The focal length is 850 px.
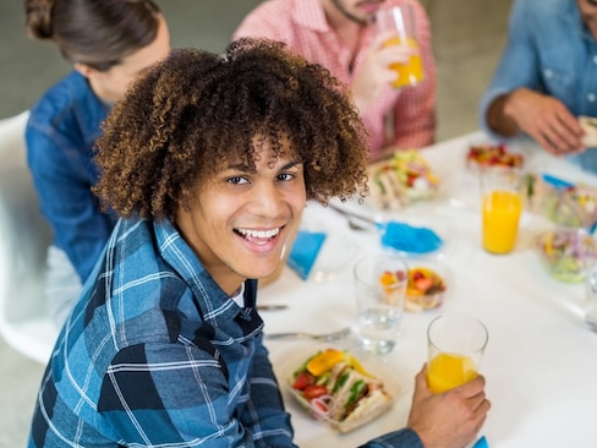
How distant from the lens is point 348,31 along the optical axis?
239 cm

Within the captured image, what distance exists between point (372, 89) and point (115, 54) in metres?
0.63

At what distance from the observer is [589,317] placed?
5.26ft

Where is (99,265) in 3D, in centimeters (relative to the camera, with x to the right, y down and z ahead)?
(-31, 6, 133)

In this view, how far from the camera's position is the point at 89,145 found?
1.94 metres

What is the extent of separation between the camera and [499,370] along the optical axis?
4.92 ft

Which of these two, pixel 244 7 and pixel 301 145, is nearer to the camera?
pixel 301 145

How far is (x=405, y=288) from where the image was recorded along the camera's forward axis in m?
1.57

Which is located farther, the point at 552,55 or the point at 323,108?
the point at 552,55

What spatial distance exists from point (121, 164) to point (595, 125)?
1.29m

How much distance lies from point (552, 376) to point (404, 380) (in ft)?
0.85

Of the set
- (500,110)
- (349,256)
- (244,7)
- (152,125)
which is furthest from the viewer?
(244,7)

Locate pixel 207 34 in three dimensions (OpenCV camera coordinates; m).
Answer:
(-0.43, -0.89, 4.04)

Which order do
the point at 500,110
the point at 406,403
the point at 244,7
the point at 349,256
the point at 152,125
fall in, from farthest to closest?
1. the point at 244,7
2. the point at 500,110
3. the point at 349,256
4. the point at 406,403
5. the point at 152,125

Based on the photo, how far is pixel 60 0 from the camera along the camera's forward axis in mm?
1928

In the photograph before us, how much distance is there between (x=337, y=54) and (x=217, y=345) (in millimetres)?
1291

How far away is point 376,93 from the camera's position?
2.12 meters

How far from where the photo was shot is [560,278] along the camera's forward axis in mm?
1717

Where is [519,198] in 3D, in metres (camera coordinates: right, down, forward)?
(0.48, -0.05, 1.82)

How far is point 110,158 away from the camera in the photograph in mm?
1255

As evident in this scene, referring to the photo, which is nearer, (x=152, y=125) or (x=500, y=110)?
(x=152, y=125)

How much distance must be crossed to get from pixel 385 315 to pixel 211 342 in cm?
45

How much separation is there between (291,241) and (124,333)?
2.18ft
